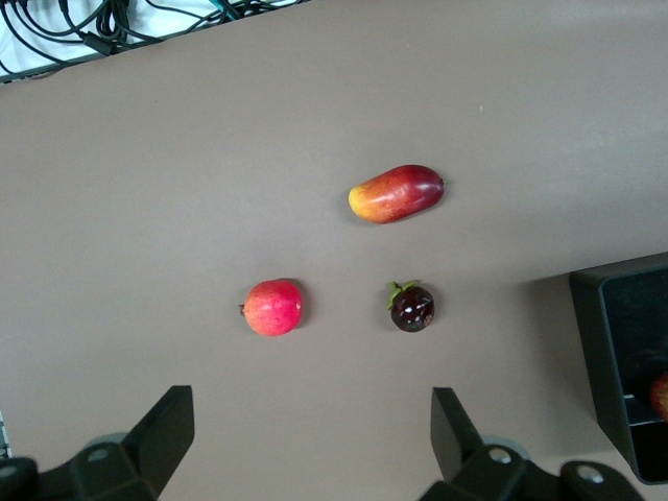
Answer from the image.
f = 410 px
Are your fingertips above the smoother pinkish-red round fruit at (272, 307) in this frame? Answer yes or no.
No.

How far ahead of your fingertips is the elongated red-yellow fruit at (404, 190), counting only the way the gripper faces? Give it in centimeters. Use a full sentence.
The approach depth from the fingertips to the elongated red-yellow fruit at (404, 190) is about 34.9 centimeters.

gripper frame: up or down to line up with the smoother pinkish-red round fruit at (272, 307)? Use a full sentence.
In the gripper's frame, pointing straight at the smoother pinkish-red round fruit at (272, 307) requires the gripper to move down.

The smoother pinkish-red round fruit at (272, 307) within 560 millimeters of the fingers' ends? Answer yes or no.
Yes.

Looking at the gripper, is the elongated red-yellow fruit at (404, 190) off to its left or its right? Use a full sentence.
To grasp the elongated red-yellow fruit at (404, 190), the jaws have to slide right.

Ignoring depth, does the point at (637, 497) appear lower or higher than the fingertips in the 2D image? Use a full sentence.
In the 2D image, the point at (637, 497) appears lower than the fingertips.

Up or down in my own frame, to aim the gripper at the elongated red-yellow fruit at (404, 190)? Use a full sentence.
To aim directly at the elongated red-yellow fruit at (404, 190), the end effector must shift, in its own frame, up.

